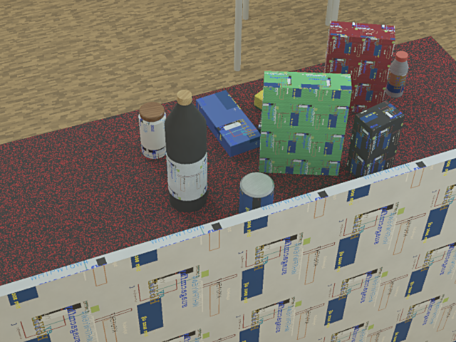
the bottle seen at (397,75) z-depth:
7 feet
extra depth of the point at (226,83) over the can seen at (255,192):
5 feet
viewer distance to the point at (383,156):
6 feet
